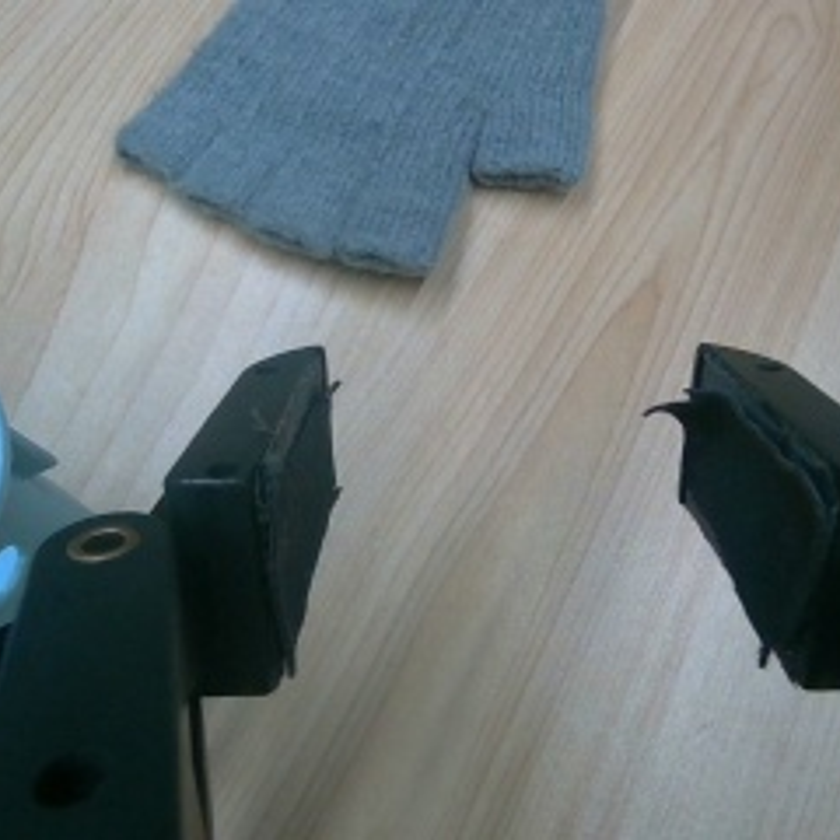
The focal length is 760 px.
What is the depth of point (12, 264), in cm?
18.9
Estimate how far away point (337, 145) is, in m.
0.196
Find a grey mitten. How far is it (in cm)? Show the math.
Position in the image: (330, 113)
Endpoints: (120, 138), (586, 138)
Size in pixels = 586 - 120 = 466 px
Actual size ≈ 12.2 cm
Distance = focal length * actual size / size in pixels = 760 * 12.2 / 466 = 19.9 cm
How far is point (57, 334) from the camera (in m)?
0.183
